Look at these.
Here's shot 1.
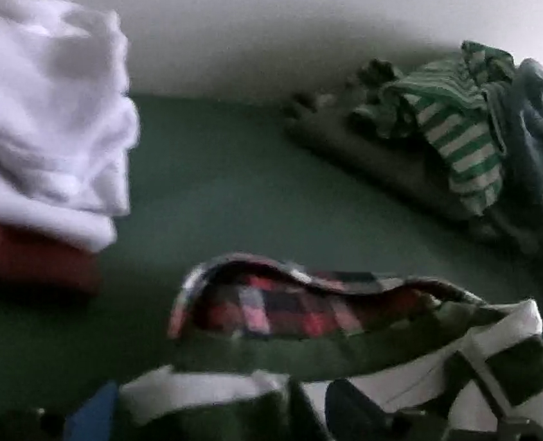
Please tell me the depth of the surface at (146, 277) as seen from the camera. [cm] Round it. 23 cm
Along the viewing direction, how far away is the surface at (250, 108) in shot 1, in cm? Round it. 42 cm
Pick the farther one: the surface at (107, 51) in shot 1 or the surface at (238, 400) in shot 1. The surface at (107, 51) in shot 1
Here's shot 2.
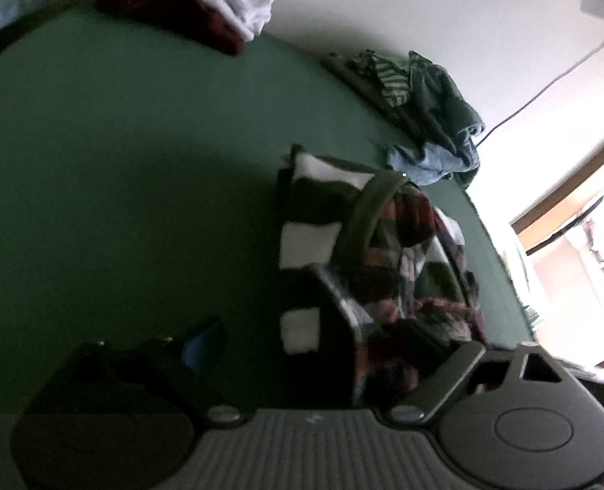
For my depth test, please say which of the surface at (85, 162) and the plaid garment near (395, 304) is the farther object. The surface at (85, 162)
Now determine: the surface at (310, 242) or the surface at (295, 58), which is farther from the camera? The surface at (295, 58)
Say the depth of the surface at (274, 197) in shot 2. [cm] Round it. 25 cm
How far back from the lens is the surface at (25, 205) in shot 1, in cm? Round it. 16 cm
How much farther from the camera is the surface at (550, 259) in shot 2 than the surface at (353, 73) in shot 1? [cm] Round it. 155 cm
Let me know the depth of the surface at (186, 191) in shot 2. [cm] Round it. 21 cm
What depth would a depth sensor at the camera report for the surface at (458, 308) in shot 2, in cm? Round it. 20 cm
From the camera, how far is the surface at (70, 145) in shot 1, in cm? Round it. 17 cm
